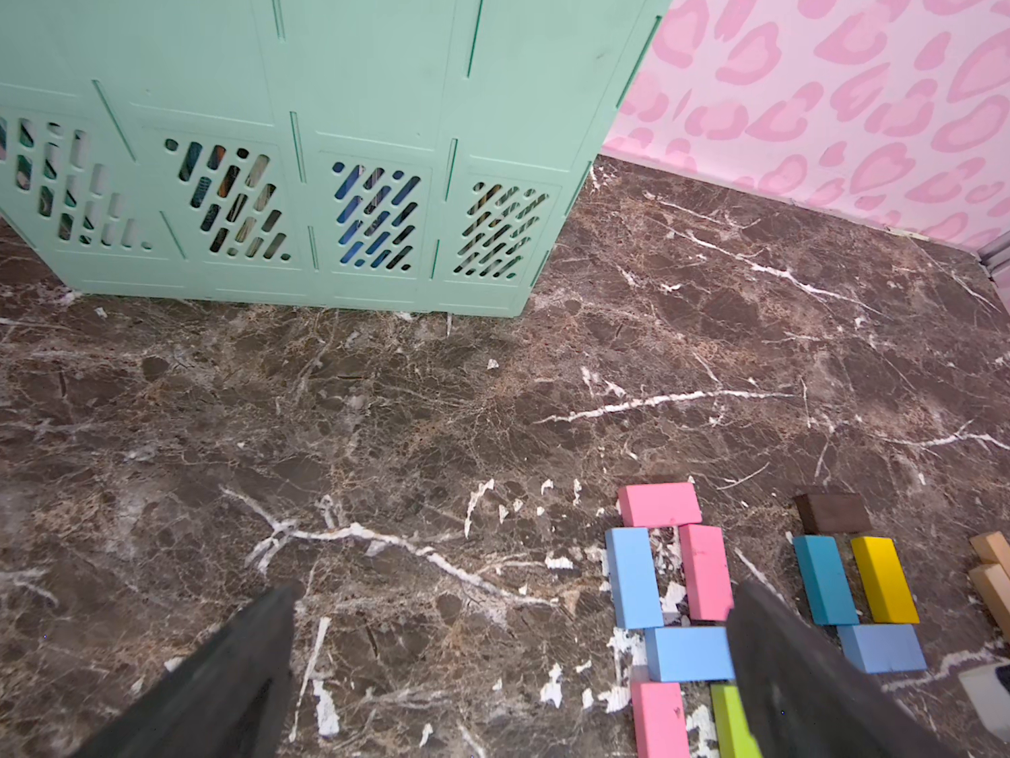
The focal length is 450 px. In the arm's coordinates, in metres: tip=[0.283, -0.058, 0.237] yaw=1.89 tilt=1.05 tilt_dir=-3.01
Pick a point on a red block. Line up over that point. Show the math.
Red block: at (701, 537)
Where the gripper would land: (403, 635)
Gap right in the image: about 0.210 m
Gap up in the image: about 0.059 m
Image right, in the arm's axes = (cos(yaw), sin(yaw)) = (cos(1.89), sin(1.89)) = (-0.314, 0.949)
Image up, in the arm's axes = (-sin(yaw), cos(yaw)) = (-0.949, -0.314)
Move = gap right * image right + gap up * image up = 0.210 * (-0.314, 0.949) + 0.059 * (-0.949, -0.314) = (-0.122, 0.181) m
Target = tip + move = (0.283, -0.058) + (-0.122, 0.181) = (0.161, 0.123) m
Length of the move = sqrt((-0.122)^2 + 0.181^2) = 0.218 m
Lined up before the move (within 0.02 m)? 0.218 >= 0.02, so no
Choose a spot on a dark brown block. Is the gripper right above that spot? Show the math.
Dark brown block: at (831, 512)
Where the gripper would land: (403, 635)
Gap right in the image: about 0.355 m
Gap up in the image: about 0.087 m
Image right, in the arm's axes = (cos(yaw), sin(yaw)) = (cos(1.89), sin(1.89)) = (-0.314, 0.949)
Image up, in the arm's axes = (-sin(yaw), cos(yaw)) = (-0.949, -0.314)
Move = gap right * image right + gap up * image up = 0.355 * (-0.314, 0.949) + 0.087 * (-0.949, -0.314) = (-0.194, 0.310) m
Target = tip + move = (0.283, -0.058) + (-0.194, 0.310) = (0.089, 0.252) m
Length of the move = sqrt((-0.194)^2 + 0.310^2) = 0.366 m
Lined up (within 0.02 m)? 0.366 >= 0.02, so no
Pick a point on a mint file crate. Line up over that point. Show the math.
Mint file crate: at (306, 127)
Where the gripper would land: (403, 635)
Gap right in the image: about -0.090 m
Gap up in the image: about 0.206 m
Image right, in the arm's axes = (cos(yaw), sin(yaw)) = (cos(1.89), sin(1.89)) = (-0.314, 0.949)
Image up, in the arm's axes = (-sin(yaw), cos(yaw)) = (-0.949, -0.314)
Move = gap right * image right + gap up * image up = -0.090 * (-0.314, 0.949) + 0.206 * (-0.949, -0.314) = (-0.167, -0.150) m
Target = tip + move = (0.283, -0.058) + (-0.167, -0.150) = (0.116, -0.208) m
Length of the move = sqrt((-0.167)^2 + (-0.150)^2) = 0.224 m
Lined up before the move (within 0.02 m)? 0.224 >= 0.02, so no
